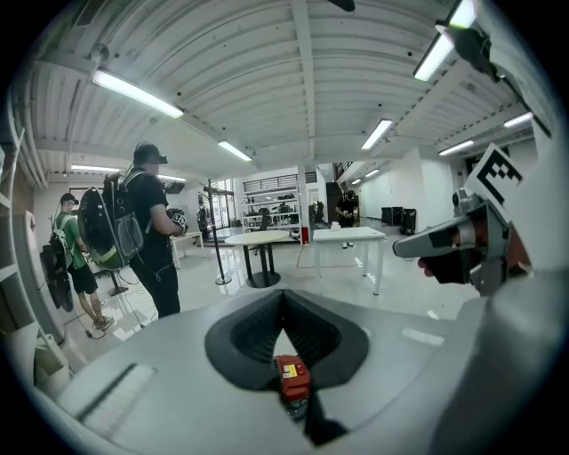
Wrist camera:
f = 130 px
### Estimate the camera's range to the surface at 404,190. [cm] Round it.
354 centimetres

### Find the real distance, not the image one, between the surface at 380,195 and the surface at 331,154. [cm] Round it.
308 centimetres

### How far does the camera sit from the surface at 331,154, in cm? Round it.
391 centimetres

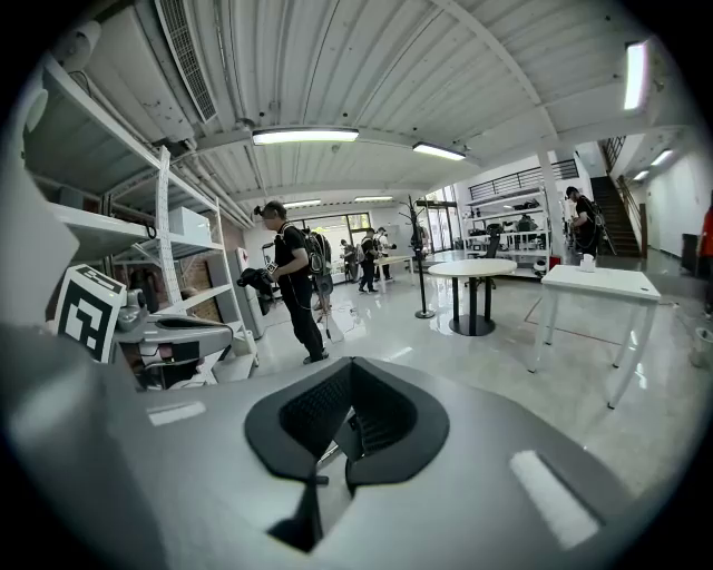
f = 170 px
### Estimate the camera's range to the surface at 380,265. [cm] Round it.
351 centimetres

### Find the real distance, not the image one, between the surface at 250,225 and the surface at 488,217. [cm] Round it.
614 centimetres

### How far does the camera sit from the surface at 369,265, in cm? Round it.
394 centimetres

